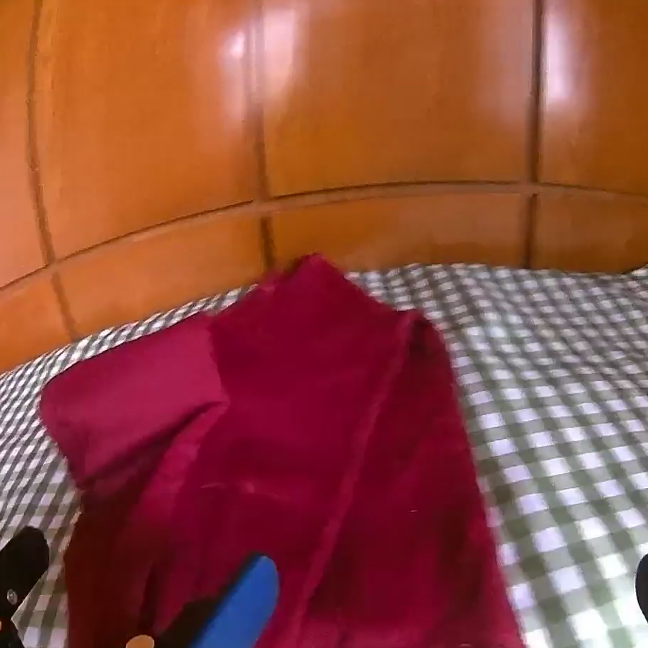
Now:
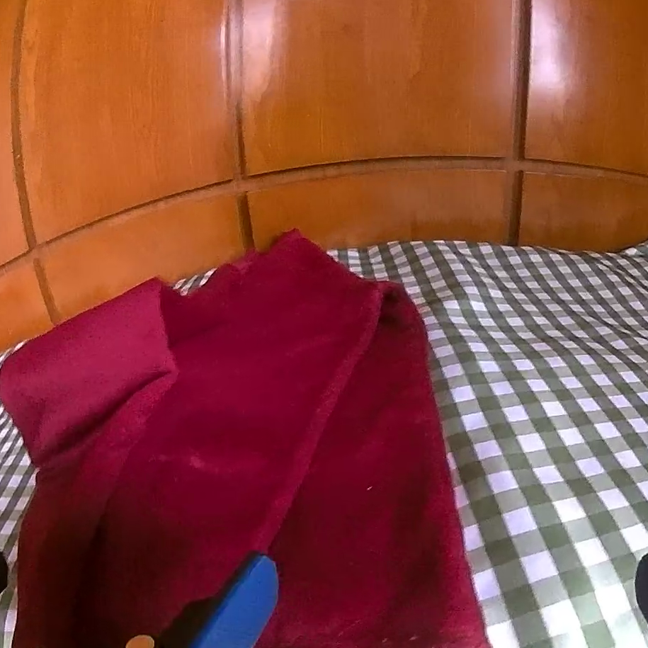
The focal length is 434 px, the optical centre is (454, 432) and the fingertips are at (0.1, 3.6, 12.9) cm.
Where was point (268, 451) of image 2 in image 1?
[317, 478]
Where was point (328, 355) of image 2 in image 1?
[363, 384]
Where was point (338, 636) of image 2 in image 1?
[395, 646]
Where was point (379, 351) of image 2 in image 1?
[409, 380]
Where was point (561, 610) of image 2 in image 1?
[588, 617]
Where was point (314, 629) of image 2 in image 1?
[374, 641]
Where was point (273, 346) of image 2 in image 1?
[305, 372]
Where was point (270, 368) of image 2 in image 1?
[304, 393]
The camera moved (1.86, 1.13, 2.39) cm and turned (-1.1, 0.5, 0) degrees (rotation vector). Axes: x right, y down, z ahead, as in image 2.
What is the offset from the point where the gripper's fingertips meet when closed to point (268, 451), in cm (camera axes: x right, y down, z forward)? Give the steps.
Match in image 1: (317, 478)
Lens distortion: too large to triangulate
Depth: about 24.9 cm
Right of the camera: about -11.4 cm
Down from the camera: about 1.1 cm
From the fingertips = (right, down, depth) - fingertips = (-11.4, 1.1, 24.9) - (0.1, 3.6, 12.9) = (-11.5, -2.5, 12.0) cm
Is that point where the fingertips would close? no
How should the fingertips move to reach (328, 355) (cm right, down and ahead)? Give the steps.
Match in image 1: (363, 384)
Lens distortion: too large to triangulate
Depth: about 31.7 cm
Right of the camera: about -9.6 cm
Down from the camera: about -5.9 cm
From the fingertips = (right, down, depth) - fingertips = (-9.6, -5.9, 31.7) - (0.1, 3.6, 12.9) = (-9.7, -9.5, 18.8) cm
Is that point where the fingertips would close? no
